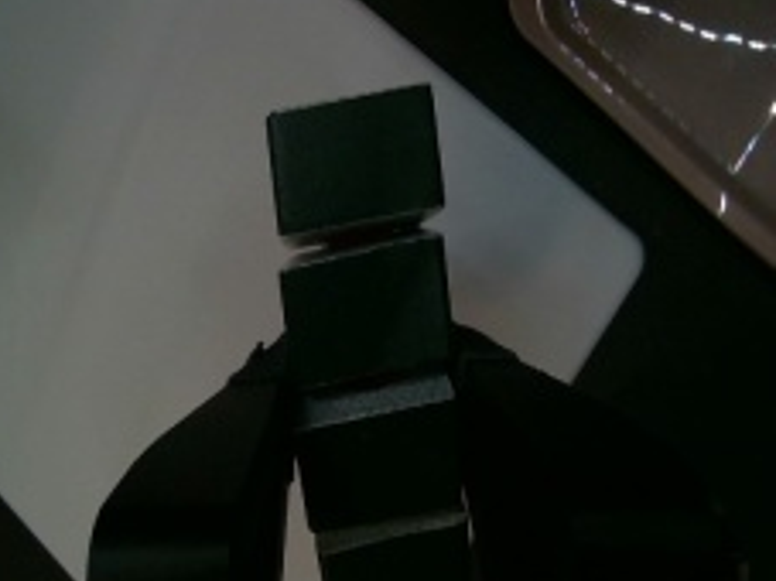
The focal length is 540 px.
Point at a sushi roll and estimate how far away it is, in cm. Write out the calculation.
Location: (357, 169)
Edges: (290, 365), (450, 352)
Apparent size = √((450 − 290)² + (365 − 352)²) = 161 px
True size ≈ 3.3 cm
Distance = focal length × true size ÷ apparent size = 540 × 3.3 ÷ 161 = 11.1 cm
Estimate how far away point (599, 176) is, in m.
0.213
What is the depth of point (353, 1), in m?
0.235
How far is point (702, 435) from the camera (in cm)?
21.0
